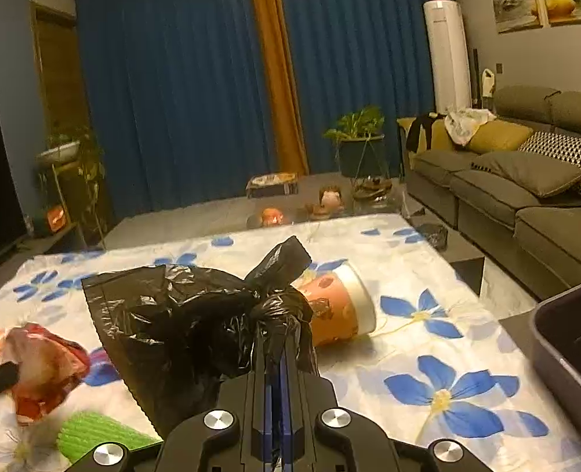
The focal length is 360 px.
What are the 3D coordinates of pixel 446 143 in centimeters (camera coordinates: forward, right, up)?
(238.0, 113.3, 68.5)

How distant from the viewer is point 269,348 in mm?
116

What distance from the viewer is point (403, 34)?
2.818m

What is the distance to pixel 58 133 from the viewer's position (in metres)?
1.945

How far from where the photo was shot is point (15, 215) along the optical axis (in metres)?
1.549

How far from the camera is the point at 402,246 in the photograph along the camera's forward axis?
488 millimetres

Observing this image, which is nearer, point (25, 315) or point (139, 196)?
point (25, 315)

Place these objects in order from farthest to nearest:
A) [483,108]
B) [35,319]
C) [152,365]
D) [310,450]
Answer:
[483,108], [35,319], [152,365], [310,450]

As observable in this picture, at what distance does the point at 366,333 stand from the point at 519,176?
1.585 metres

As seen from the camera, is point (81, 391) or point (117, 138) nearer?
point (81, 391)

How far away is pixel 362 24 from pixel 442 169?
5.663ft

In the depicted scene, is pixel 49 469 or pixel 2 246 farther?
pixel 2 246

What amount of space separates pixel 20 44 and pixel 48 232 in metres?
1.445

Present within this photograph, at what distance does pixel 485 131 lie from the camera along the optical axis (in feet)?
6.812

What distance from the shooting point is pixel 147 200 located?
3229 mm

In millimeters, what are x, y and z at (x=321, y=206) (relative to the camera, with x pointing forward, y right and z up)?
(1290, 112, 106)

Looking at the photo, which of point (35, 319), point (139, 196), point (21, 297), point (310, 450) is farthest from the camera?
point (139, 196)

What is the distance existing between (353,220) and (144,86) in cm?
296.9

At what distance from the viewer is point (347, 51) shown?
2.881m

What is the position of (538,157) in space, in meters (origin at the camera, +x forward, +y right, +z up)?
(1.486, 1.275, 0.425)

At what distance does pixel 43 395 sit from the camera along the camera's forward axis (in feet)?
0.672

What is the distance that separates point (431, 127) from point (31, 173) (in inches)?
110.85

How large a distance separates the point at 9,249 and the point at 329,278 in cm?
192.8
